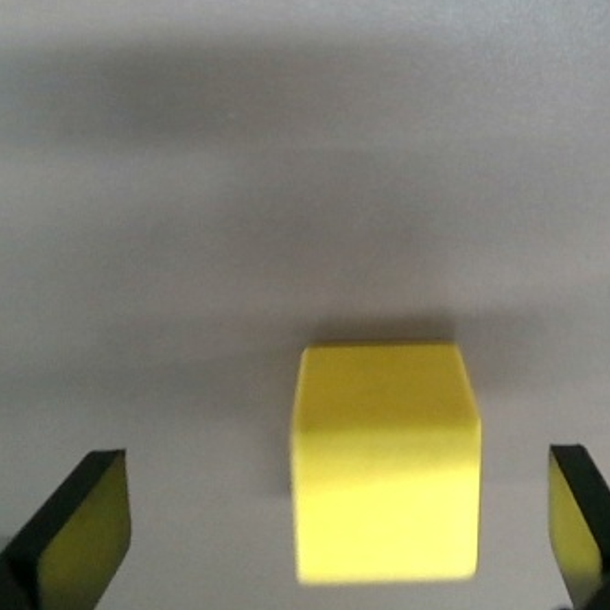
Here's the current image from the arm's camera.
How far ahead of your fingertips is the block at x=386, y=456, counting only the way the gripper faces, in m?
0.017 m

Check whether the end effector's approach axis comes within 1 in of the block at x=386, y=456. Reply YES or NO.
YES

